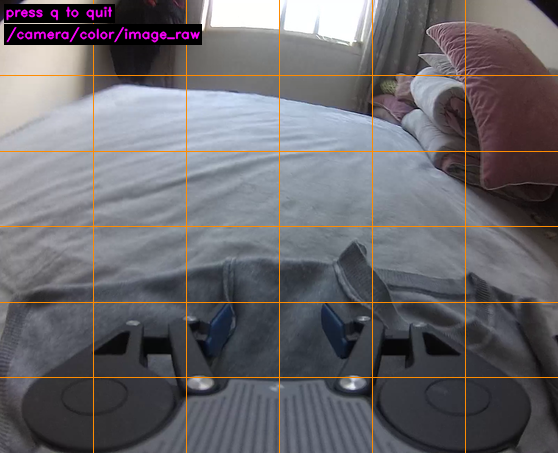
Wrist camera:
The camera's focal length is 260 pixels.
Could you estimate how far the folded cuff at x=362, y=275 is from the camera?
Around 20.0 cm.

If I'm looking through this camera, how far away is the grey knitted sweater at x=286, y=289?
Close to 18.5 cm.

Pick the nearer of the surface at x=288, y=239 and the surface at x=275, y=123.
Closer: the surface at x=288, y=239

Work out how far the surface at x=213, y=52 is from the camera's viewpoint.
Roughly 173.7 cm from the viewpoint.

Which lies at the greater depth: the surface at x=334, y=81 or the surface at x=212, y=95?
The surface at x=334, y=81 is the more distant one.

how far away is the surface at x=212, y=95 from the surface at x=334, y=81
Close to 133.5 cm.

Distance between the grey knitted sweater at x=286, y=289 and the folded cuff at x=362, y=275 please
Best guess: 6.4 cm.

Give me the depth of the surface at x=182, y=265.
I'd estimate 19.4 cm.

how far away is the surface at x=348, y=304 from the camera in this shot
Estimated at 18.1 cm.

